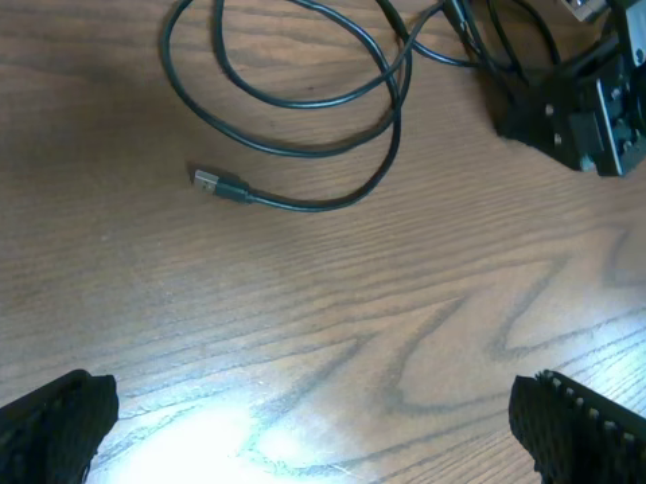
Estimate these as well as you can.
**Question:** Is the spot at pixel (342, 459) further away from the camera than the spot at pixel (128, 448)? Reply YES or NO.
**Answer:** YES

**Question:** i need the depth for the spot at pixel (335, 430)
Use m. Answer in a sentence.
**Answer:** It's roughly 0.262 m from the lens.

**Question:** From the camera's viewpoint, is the spot at pixel (533, 152) closer in than the spot at pixel (257, 77)? Reply YES or NO.
**Answer:** NO

**Question:** Give the depth of the spot at pixel (158, 133) relative to the camera. Use m. Answer in a sentence.
**Answer:** It's roughly 0.241 m from the lens.

**Question:** Tell me the distance from the viewpoint to the spot at pixel (133, 86). Use m. Answer in a sentence.
**Answer:** That's 0.238 m.

**Question:** Determine the distance from the spot at pixel (335, 430) to the spot at pixel (158, 133). Use m. Tell me briefly.
**Answer:** Around 0.201 m, point to point.

**Question:** Estimate the distance that separates the spot at pixel (257, 77) and the spot at pixel (133, 86). Use m. Tell me briefly.
**Answer:** Roughly 0.073 m.

